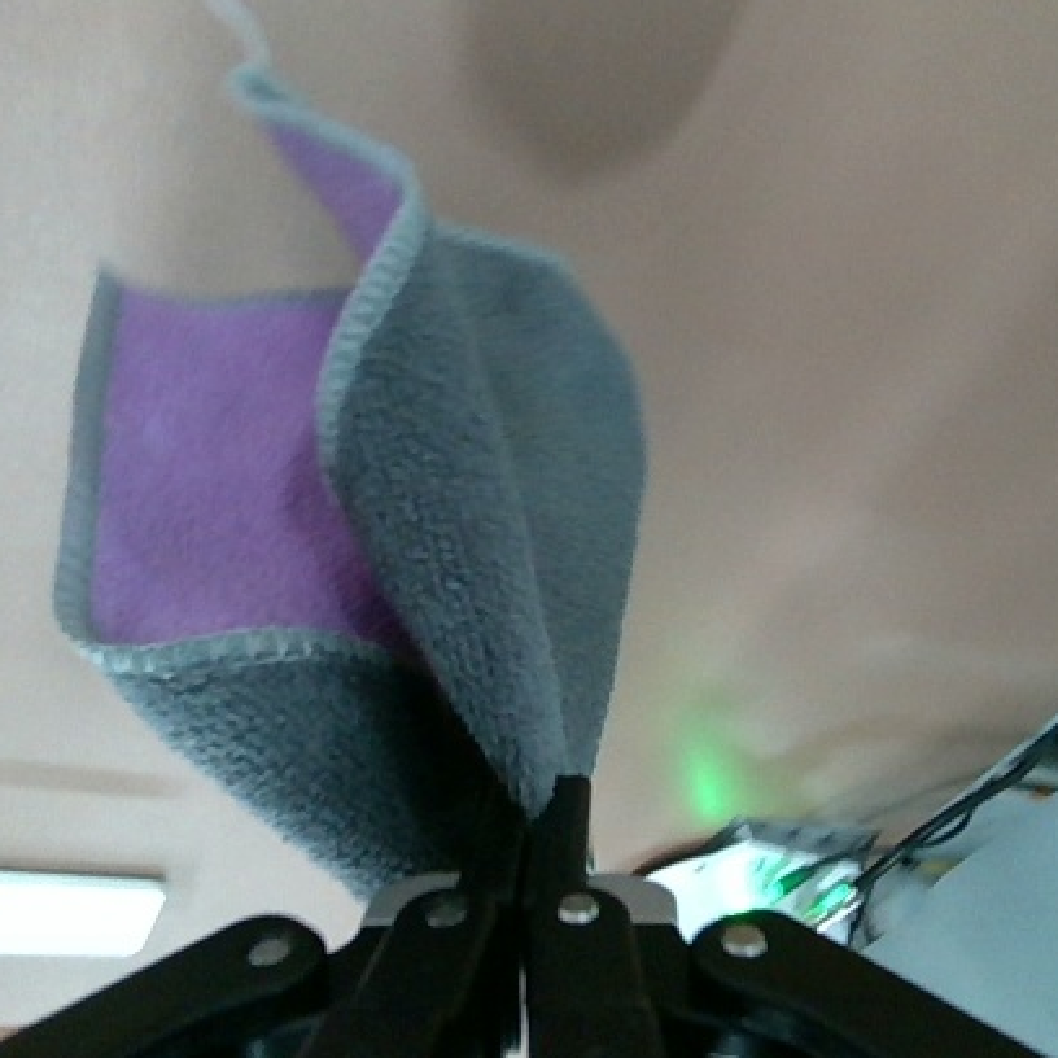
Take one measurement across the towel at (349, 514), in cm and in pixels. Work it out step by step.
Actual span: about 9.7 cm
Opposite edges: (187, 755), (529, 248)
Span in pixels = sqrt((529 - 187)^2 + (755 - 248)^2) = 612 px
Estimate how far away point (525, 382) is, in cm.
16.9
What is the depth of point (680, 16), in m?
0.382
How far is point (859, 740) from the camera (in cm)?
78.5
